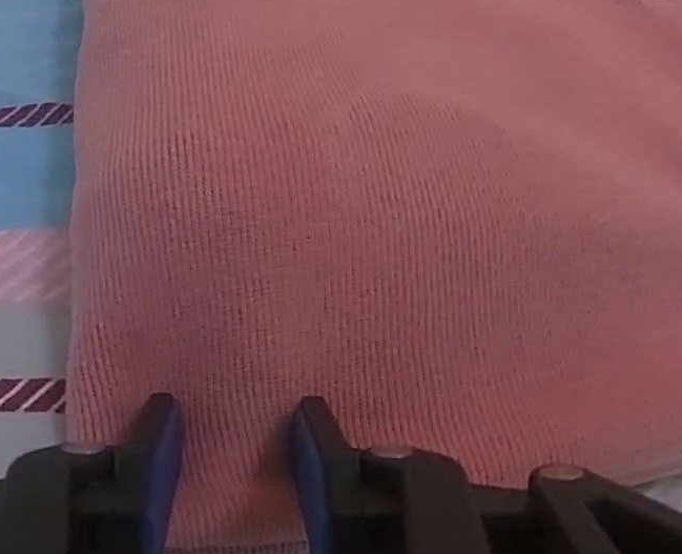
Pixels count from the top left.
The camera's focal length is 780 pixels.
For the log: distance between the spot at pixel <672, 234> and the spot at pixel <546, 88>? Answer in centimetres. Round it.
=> 6 centimeters
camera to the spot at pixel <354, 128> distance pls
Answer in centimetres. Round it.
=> 18 centimeters
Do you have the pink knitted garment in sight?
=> yes
